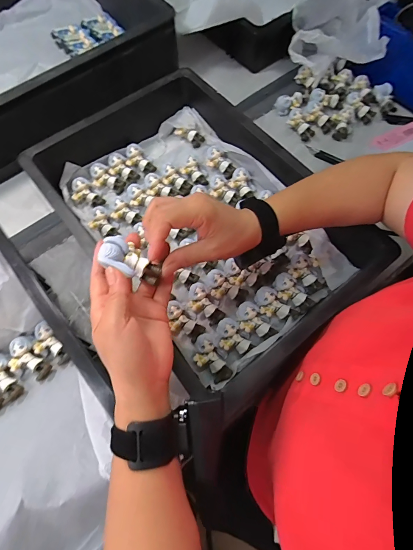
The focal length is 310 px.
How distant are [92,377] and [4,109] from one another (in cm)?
40.8

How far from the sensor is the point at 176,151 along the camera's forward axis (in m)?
0.548

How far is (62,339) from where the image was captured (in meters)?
0.354

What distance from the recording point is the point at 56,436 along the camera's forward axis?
352 millimetres

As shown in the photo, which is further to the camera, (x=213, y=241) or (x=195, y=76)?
(x=195, y=76)

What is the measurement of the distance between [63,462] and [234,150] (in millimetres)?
480

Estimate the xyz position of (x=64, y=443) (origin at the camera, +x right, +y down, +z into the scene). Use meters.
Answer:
(-0.158, 0.188, 0.345)

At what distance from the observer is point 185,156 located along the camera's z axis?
536mm

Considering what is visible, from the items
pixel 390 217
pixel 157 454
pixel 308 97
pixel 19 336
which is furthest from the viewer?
pixel 308 97

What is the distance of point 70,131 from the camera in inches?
18.78

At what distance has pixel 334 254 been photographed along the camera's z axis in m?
0.437

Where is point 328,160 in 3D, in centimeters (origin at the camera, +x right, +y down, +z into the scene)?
(20.2, -18.9, 51.1)

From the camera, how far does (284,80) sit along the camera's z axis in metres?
0.578

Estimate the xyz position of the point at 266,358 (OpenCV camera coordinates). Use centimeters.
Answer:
(7.5, 10.5, 39.0)

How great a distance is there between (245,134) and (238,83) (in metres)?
0.230

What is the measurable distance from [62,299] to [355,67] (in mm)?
599

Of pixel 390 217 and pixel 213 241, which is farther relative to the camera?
pixel 390 217

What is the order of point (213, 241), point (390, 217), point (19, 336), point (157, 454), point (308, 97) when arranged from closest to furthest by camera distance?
point (157, 454), point (213, 241), point (390, 217), point (19, 336), point (308, 97)

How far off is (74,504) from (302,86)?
2.277 feet

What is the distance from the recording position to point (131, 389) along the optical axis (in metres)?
0.256

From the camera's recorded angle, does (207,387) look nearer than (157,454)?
No

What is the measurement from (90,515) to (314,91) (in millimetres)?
679

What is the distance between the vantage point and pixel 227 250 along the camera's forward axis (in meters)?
0.312
